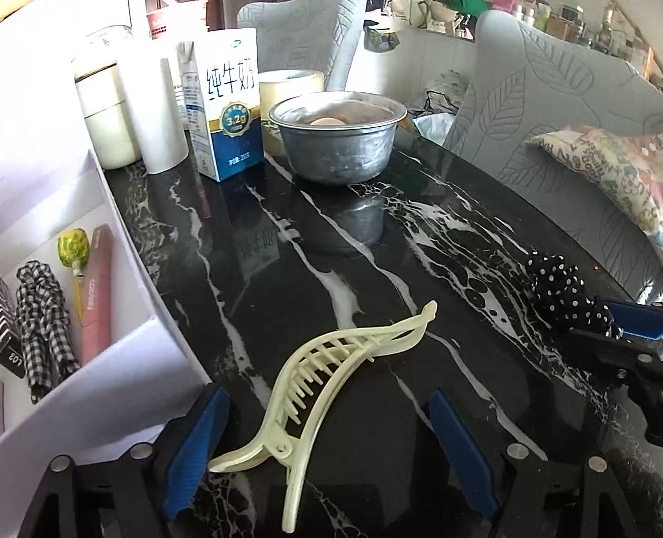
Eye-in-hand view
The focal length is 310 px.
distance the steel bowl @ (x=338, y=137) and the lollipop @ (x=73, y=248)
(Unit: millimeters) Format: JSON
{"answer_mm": 185}

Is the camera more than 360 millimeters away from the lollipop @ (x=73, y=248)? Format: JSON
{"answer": false}

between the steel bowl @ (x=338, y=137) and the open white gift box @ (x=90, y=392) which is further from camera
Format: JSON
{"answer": "steel bowl"}

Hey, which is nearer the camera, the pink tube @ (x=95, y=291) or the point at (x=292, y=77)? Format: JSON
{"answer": "pink tube @ (x=95, y=291)"}

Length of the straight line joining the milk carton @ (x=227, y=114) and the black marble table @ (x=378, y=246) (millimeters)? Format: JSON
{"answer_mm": 148}

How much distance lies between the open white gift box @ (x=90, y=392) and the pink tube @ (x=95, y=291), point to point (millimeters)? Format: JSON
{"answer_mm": 97}

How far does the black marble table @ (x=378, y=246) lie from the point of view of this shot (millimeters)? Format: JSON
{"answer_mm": 182}

